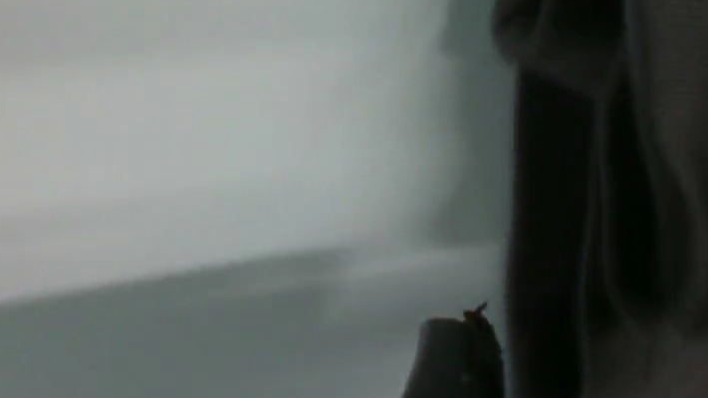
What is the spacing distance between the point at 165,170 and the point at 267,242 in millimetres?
19

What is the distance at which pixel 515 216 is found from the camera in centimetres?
14.9

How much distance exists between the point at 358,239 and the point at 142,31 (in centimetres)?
4.6

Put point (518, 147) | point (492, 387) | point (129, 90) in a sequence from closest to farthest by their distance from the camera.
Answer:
point (492, 387) → point (129, 90) → point (518, 147)

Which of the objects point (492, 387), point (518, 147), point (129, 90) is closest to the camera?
point (492, 387)

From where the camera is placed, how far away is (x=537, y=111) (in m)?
0.14

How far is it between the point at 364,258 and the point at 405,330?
0.02m

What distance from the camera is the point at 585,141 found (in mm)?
144

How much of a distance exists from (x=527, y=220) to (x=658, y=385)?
42 mm

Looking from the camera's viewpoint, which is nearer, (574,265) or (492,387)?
(492,387)

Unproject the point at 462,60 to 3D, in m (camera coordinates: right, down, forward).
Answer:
(0.017, -0.021, 0.137)

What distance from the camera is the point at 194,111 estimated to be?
128mm

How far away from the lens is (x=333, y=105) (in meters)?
0.13

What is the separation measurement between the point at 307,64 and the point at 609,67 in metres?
0.04

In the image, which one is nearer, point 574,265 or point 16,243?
point 16,243

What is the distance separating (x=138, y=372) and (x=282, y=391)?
0.02m

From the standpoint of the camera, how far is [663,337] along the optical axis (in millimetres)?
150

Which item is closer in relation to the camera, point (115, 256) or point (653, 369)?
point (115, 256)

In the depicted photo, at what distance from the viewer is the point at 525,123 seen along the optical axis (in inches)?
5.57

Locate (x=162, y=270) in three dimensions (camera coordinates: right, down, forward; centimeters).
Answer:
(-2.8, 1.1, 13.5)

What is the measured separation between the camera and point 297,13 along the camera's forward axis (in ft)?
0.42

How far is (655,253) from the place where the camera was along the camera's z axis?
0.14 metres

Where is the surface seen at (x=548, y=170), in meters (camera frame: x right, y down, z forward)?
(0.032, -0.005, 0.145)
